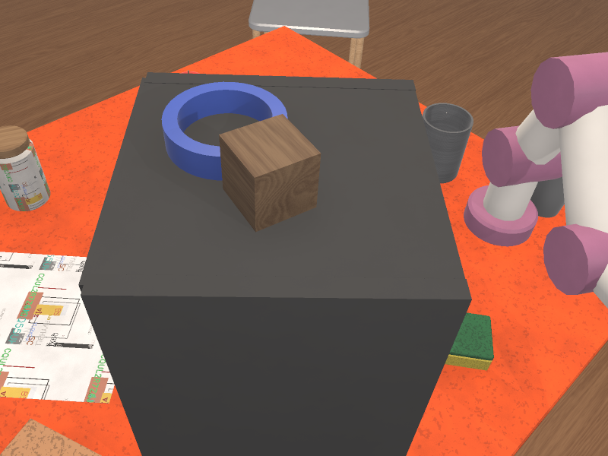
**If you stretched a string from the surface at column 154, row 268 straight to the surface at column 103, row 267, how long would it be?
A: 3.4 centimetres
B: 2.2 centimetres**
A

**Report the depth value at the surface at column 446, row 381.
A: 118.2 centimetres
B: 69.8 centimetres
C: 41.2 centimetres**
B

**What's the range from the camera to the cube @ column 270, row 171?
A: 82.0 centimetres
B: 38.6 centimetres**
B

